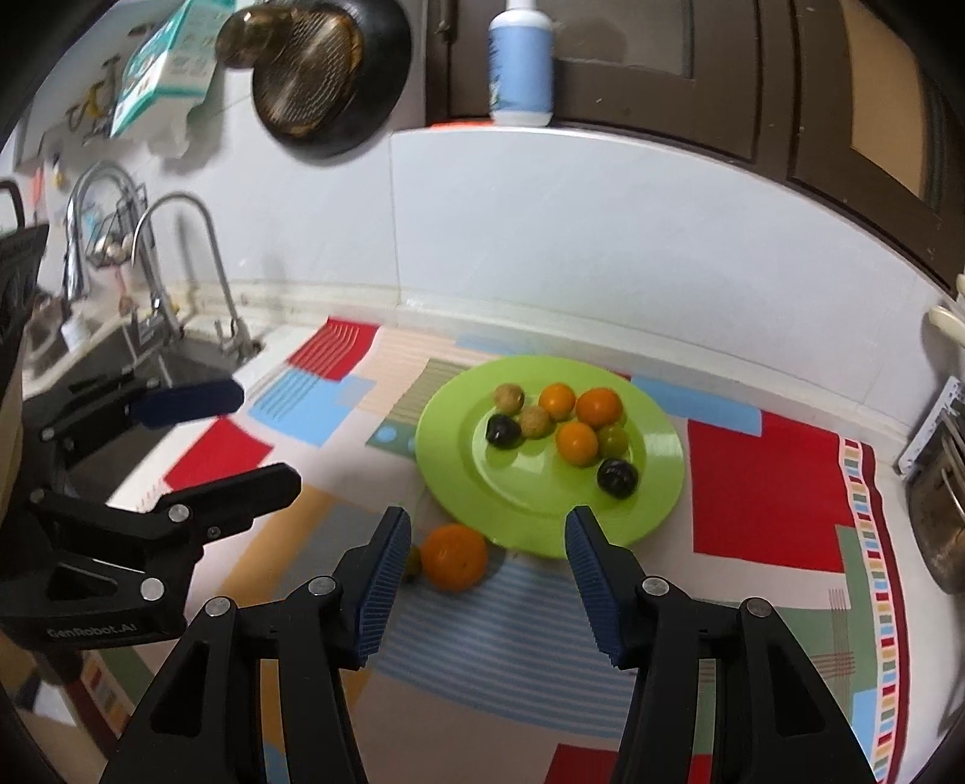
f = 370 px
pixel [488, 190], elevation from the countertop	18.0 centimetres
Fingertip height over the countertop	11.3 centimetres
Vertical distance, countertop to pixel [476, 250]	11.5 centimetres
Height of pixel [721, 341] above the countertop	7.2 centimetres
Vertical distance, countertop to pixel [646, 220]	17.3 centimetres
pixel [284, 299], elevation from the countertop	3.6 centimetres
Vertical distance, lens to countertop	22.6 centimetres
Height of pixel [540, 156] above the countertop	21.8 centimetres
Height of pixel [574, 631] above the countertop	0.0 centimetres
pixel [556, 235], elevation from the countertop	14.1 centimetres
